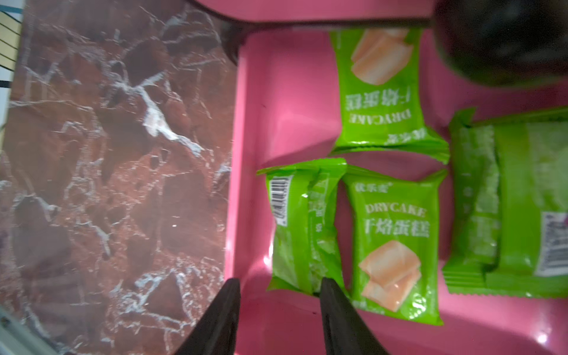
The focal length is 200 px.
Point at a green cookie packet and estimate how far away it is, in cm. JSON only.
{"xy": [395, 206], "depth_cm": 10.0}
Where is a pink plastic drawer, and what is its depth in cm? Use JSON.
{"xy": [287, 112], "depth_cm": 12.6}
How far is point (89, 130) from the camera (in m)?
0.199
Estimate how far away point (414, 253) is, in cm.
9.9
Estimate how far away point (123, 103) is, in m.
0.187
